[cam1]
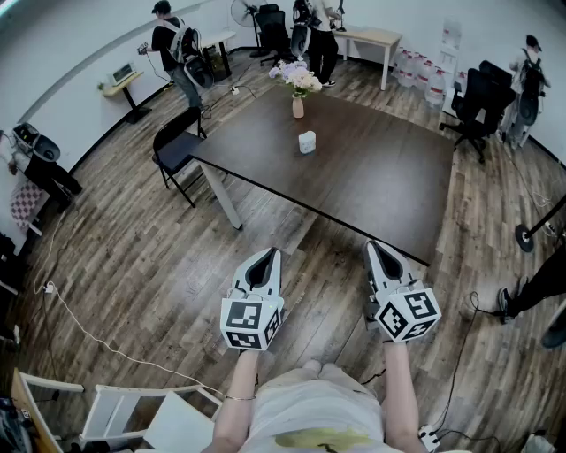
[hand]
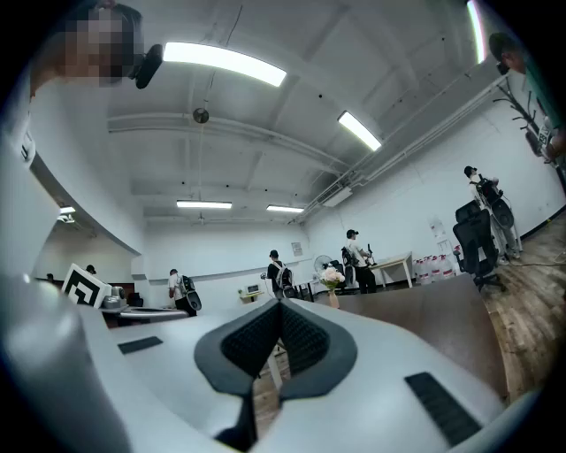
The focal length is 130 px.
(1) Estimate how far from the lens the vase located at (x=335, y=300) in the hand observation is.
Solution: roughly 83 cm
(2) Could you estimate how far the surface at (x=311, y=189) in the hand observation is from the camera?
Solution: roughly 398 cm
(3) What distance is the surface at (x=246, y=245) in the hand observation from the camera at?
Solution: roughly 402 cm
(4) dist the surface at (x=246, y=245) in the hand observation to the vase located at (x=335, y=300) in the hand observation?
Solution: roughly 352 cm
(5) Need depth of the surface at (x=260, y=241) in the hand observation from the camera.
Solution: roughly 429 cm
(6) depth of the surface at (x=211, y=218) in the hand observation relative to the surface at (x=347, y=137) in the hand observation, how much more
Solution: roughly 106 cm
